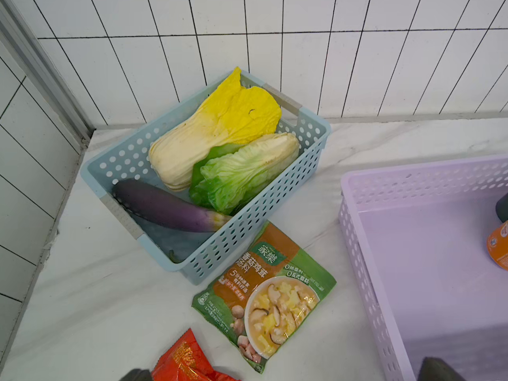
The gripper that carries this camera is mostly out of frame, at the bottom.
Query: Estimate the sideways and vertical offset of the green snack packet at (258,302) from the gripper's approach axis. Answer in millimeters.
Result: Left: 15 mm, down: 146 mm.
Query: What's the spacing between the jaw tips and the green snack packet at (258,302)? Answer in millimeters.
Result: 248 mm.
